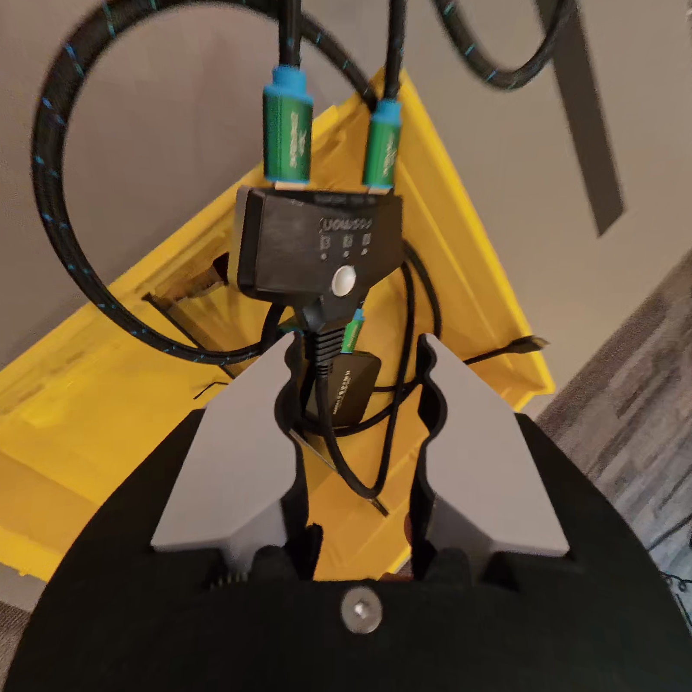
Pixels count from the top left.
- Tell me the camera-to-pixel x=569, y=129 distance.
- 32.6 centimeters
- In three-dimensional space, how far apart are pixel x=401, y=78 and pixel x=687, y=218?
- 47.2 centimeters
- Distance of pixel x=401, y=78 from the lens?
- 15.9 centimeters
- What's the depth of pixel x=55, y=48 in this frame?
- 19.3 centimeters
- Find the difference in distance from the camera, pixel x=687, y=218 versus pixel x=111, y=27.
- 31.8 centimeters
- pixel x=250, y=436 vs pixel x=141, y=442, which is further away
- Pixel x=141, y=442
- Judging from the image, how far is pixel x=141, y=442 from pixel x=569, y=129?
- 44.0 centimeters
